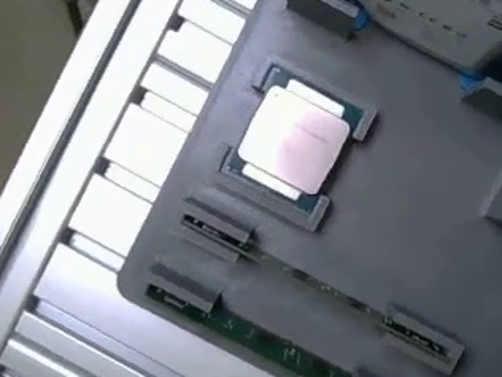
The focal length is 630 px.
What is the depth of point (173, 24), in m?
0.31
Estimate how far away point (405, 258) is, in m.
0.30
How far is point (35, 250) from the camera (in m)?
0.32
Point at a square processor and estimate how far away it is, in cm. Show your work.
Location: (296, 139)
Edges: (253, 117), (335, 160)
Apparent size = √((335 − 253)² + (160 − 117)²) = 93 px
True size ≈ 4.3 cm
Depth = focal length × true size / apparent size = 630 × 4.3 / 93 = 29.1 cm
